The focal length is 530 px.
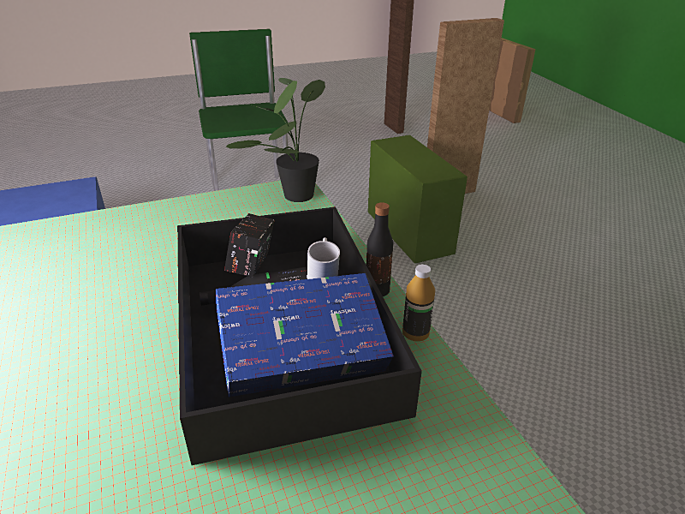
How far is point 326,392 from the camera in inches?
34.15

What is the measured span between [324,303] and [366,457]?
0.284 meters

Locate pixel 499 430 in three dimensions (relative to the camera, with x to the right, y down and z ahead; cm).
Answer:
(28.2, 31.1, 94.4)

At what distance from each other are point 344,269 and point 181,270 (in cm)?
40.5

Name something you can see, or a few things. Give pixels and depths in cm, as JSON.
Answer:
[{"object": "mug", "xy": [323, 254], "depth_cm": 119.5}, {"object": "box", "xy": [248, 245], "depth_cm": 116.1}, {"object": "bottle", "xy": [419, 305], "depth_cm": 107.9}]

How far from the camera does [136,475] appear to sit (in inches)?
34.03

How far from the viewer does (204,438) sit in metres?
0.851

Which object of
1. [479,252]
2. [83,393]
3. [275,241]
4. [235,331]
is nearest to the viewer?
[235,331]

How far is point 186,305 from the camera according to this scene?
1.110 meters

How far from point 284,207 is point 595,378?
1.269m

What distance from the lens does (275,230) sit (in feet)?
4.462

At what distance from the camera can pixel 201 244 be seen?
1328 mm

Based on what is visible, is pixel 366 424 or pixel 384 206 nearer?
pixel 366 424

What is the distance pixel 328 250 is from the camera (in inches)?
46.58

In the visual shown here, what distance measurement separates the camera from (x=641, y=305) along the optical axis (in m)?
2.246

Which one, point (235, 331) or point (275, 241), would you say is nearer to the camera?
point (235, 331)

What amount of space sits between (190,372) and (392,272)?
1.527m

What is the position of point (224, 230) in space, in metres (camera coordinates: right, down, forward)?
(-0.295, -0.068, 1.322)
